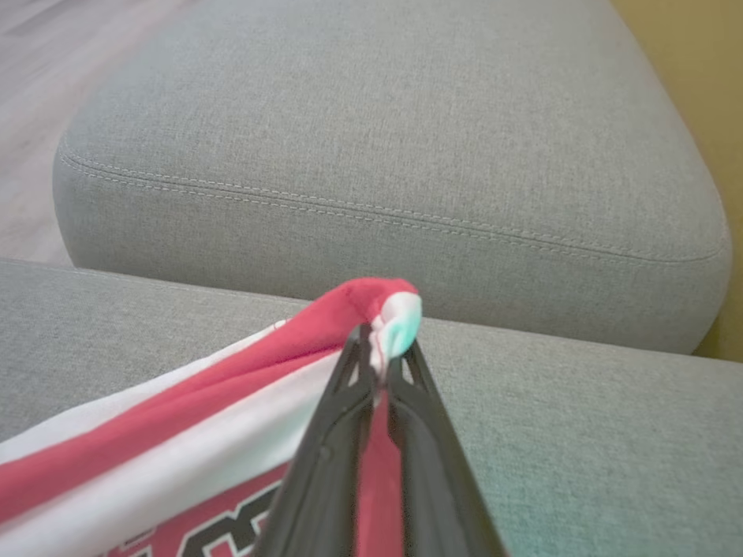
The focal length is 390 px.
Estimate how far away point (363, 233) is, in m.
0.27
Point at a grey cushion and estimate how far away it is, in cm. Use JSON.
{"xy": [426, 136], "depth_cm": 27.9}
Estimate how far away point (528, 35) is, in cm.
37.3
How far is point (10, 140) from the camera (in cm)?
83.1
